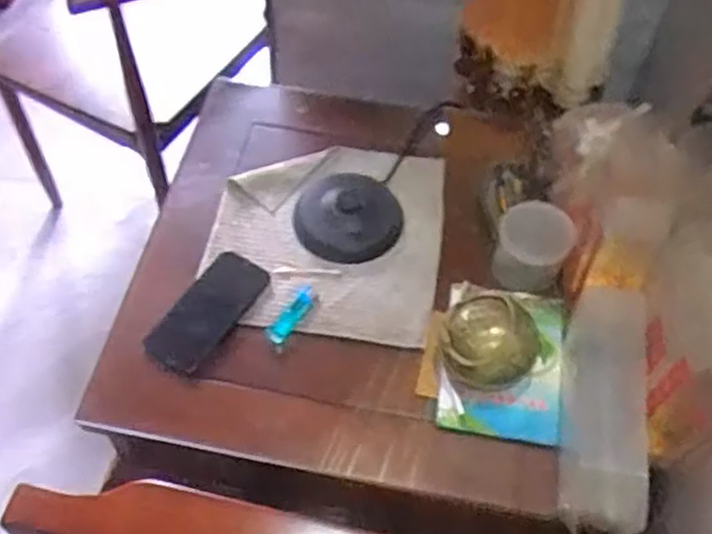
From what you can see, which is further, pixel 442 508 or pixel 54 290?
pixel 54 290

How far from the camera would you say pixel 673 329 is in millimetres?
672

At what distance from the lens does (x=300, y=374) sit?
0.836 m

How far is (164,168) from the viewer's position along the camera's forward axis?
1292 mm

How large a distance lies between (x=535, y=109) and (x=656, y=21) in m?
0.191

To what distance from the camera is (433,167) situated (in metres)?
0.978

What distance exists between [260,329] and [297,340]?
0.148 ft

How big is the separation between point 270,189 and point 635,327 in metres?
0.481

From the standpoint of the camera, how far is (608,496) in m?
0.689

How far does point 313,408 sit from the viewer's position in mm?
820

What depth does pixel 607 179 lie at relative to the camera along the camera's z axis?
855 mm

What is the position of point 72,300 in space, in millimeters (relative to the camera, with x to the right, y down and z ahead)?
(-601, 72, 1563)

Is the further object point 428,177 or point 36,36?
point 36,36

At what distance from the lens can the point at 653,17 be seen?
103.2 cm

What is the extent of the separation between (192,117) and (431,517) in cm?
77.0

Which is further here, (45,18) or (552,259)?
(45,18)

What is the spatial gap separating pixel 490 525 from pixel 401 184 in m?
0.428

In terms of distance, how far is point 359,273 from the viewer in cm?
90.8

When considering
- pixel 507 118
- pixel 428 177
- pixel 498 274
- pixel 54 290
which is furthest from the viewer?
pixel 54 290

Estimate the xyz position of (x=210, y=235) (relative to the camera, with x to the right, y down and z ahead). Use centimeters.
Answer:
(-18.2, -4.0, 93.4)

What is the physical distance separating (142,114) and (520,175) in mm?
730

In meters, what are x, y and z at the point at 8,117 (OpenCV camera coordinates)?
(-0.713, -0.307, 1.514)

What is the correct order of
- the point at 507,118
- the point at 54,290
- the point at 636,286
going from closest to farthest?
the point at 636,286
the point at 507,118
the point at 54,290
